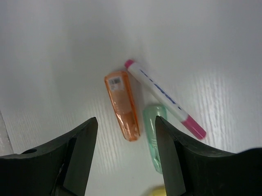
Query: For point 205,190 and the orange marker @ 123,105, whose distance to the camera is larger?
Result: The orange marker @ 123,105.
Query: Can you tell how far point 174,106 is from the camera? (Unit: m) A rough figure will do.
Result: Roughly 0.18 meters.
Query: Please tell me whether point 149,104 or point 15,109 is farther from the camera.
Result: Point 15,109.
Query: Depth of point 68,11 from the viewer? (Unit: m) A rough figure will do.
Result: Roughly 0.19 meters.
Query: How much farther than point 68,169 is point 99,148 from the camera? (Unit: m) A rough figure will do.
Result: Roughly 0.13 meters.
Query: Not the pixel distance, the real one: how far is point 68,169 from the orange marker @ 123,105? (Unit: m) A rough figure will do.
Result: Roughly 0.11 meters.
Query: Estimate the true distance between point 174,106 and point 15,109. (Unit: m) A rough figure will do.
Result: Roughly 0.21 meters.
